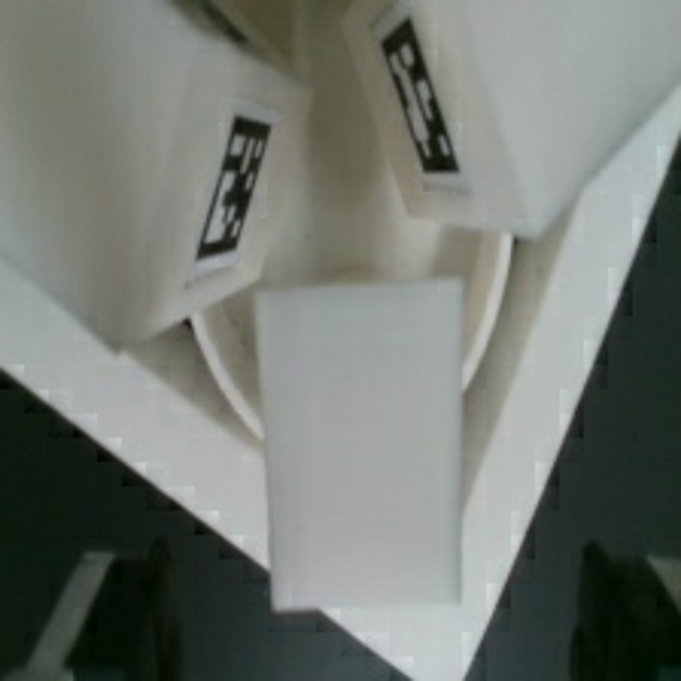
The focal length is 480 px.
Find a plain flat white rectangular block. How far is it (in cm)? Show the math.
Location: (372, 442)
Edges: (264, 448), (461, 440)
Span in pixels = √((461 − 264)² + (448 − 440)²) = 197 px
Actual span ≈ 3.4 cm
Distance from the camera = focal length × actual span ÷ span in pixels = 480 × 3.4 ÷ 197 = 8.3 cm
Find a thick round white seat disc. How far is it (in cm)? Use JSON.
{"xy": [220, 360], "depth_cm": 14.4}
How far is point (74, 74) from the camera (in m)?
0.075
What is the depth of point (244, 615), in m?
0.198
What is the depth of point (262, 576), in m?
0.195
